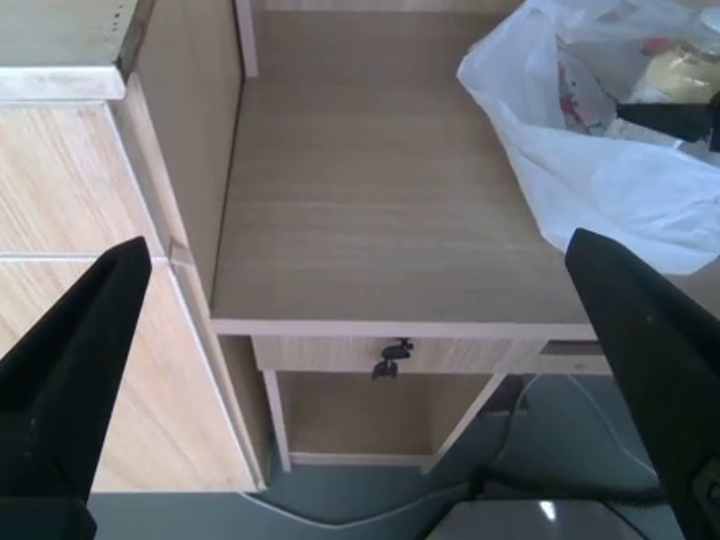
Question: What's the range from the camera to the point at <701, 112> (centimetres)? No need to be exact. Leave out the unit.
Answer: 46

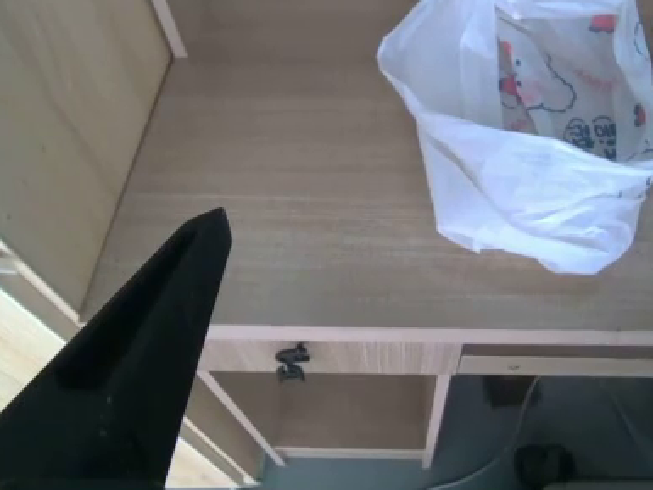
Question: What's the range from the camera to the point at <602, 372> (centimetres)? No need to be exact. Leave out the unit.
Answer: 53

